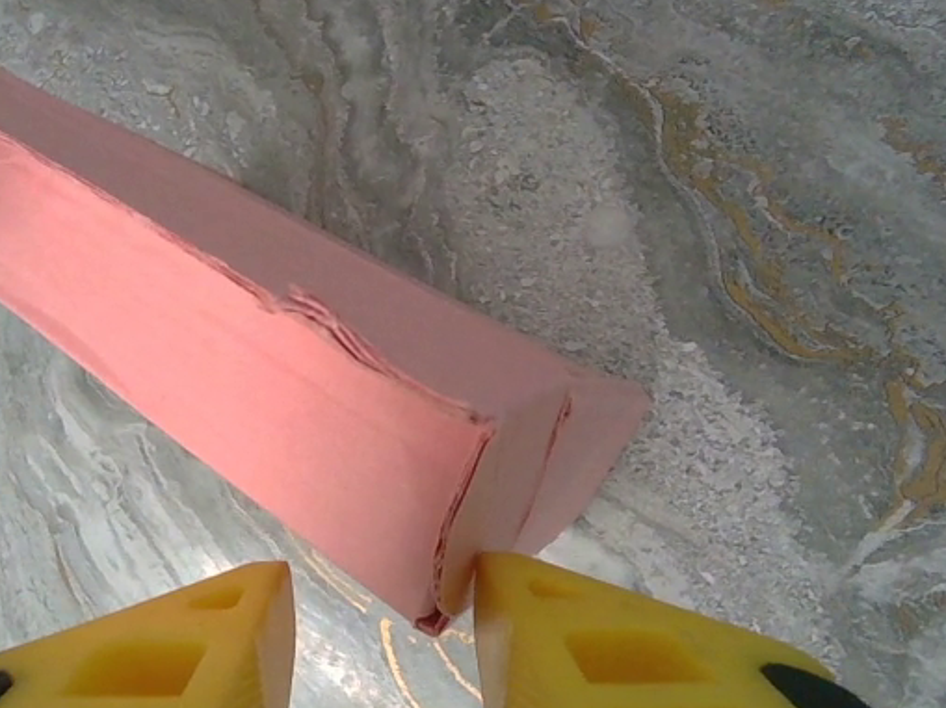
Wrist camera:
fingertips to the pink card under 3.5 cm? Yes.
